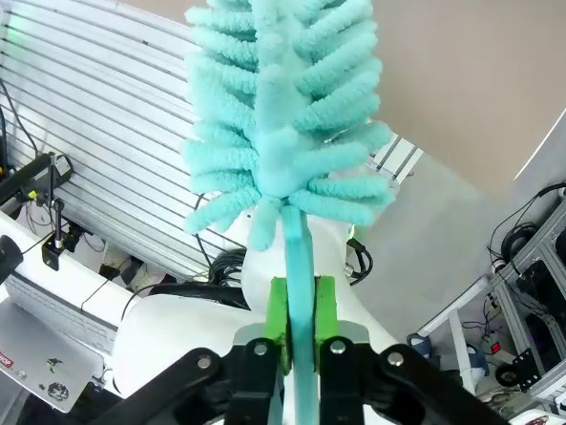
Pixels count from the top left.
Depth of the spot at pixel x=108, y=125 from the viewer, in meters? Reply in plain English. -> About 0.437 metres.
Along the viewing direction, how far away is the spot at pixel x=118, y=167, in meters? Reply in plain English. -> I'd estimate 0.481 metres.
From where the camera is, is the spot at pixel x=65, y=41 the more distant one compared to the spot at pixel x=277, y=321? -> yes
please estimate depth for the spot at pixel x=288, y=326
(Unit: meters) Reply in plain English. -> Estimated at 0.119 metres.
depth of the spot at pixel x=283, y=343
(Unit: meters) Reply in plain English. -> It's roughly 0.109 metres from the lens.
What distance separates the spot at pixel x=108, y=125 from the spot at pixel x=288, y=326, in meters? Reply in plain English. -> My estimate is 0.437 metres.
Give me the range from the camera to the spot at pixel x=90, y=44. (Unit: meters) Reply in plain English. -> Roughly 0.310 metres from the viewpoint.
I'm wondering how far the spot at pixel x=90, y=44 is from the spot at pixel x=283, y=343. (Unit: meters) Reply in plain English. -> My estimate is 0.374 metres.
